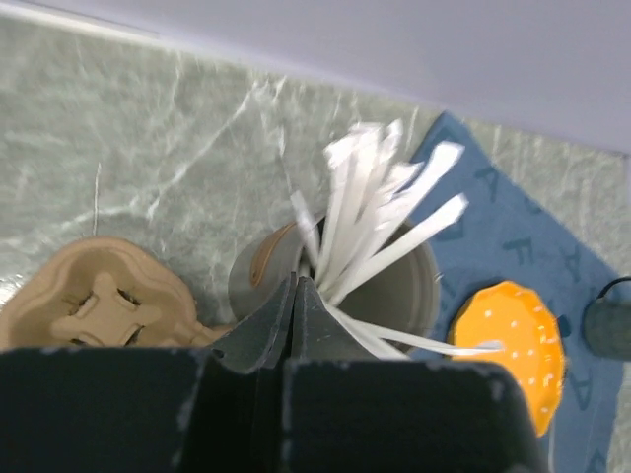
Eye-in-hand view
farther object (point (16, 315) | point (357, 151))	point (16, 315)
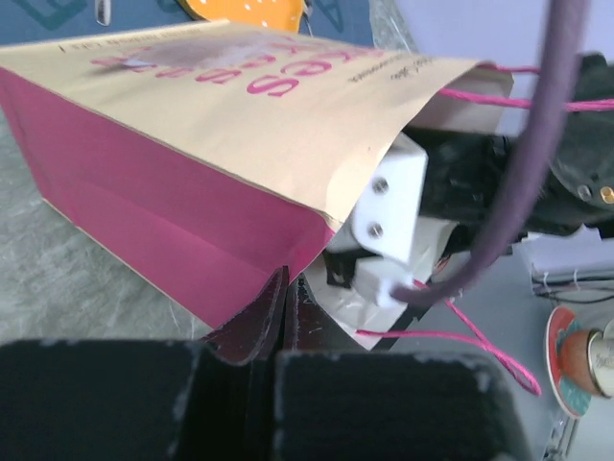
farther object (point (271, 299) | point (74, 24))	point (74, 24)
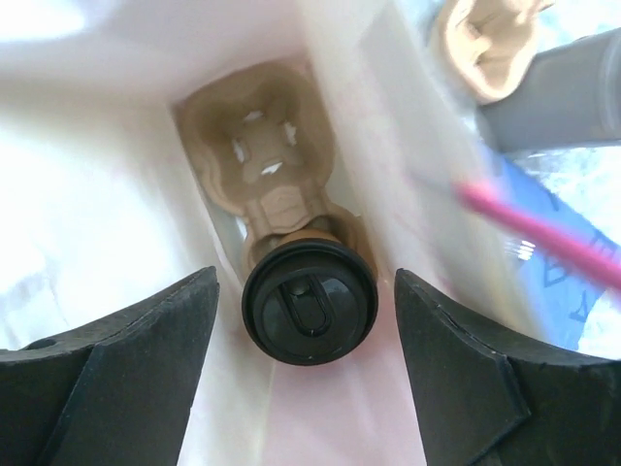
farther object (point (190, 298) | point (601, 74))	point (601, 74)
